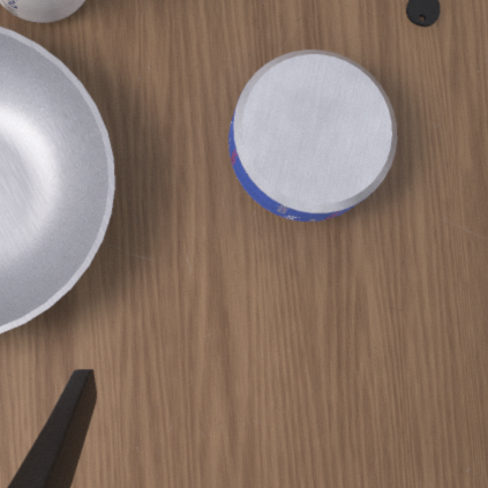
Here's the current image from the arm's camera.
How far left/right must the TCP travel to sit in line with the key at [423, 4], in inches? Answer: 3.2 right
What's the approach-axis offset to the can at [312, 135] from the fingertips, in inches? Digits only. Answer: 10.3
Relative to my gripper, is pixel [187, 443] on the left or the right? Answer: left
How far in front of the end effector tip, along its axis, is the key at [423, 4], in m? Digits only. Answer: 0.344
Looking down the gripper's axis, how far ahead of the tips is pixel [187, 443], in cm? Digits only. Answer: 20.1
